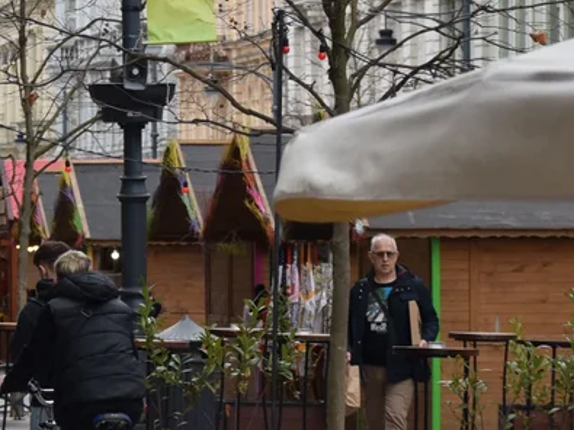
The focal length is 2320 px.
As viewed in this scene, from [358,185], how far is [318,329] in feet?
59.5

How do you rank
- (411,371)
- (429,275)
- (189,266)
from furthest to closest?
(189,266) → (429,275) → (411,371)

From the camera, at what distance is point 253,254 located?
27.5m

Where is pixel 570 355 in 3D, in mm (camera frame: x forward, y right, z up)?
(18213, 2203, -1095)

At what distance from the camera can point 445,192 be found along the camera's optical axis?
5269mm

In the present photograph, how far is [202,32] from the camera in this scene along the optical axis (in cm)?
1785

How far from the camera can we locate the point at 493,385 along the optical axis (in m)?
20.3

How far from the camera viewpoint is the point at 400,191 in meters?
5.41

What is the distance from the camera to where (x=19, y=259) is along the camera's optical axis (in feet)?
109

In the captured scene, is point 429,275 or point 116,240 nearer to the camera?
point 429,275

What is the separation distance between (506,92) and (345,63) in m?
10.5

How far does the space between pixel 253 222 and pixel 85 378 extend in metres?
14.9

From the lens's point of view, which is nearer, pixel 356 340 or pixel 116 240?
pixel 356 340

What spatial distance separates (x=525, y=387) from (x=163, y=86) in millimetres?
3865

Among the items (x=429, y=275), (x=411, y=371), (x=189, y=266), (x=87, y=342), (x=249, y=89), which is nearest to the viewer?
(x=87, y=342)

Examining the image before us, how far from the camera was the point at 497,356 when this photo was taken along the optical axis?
2036cm

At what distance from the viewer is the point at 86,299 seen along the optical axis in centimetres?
1148

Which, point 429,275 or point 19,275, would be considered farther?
point 19,275

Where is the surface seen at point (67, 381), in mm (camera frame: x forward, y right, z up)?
(11249, -1068, -810)

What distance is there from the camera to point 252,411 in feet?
63.0

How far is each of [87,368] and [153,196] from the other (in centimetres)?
1900

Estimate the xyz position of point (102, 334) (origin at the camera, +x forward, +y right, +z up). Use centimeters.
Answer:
(1133, -90, -59)

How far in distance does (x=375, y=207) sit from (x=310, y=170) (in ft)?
1.02
